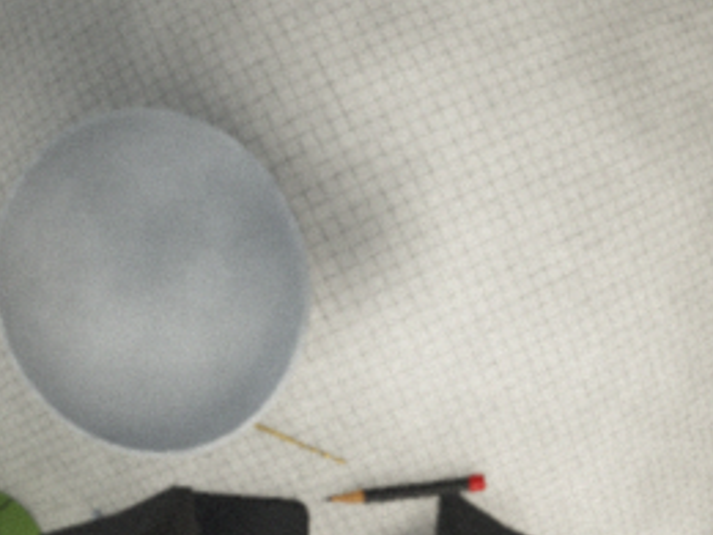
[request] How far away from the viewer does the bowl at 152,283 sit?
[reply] 25.5 centimetres
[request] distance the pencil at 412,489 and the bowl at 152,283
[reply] 17.8 centimetres
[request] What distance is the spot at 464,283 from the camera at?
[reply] 26.1 centimetres
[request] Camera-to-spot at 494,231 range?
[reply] 25.8 centimetres
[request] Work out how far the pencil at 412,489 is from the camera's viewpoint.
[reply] 26.6 centimetres
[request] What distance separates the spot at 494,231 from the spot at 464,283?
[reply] 3.1 centimetres
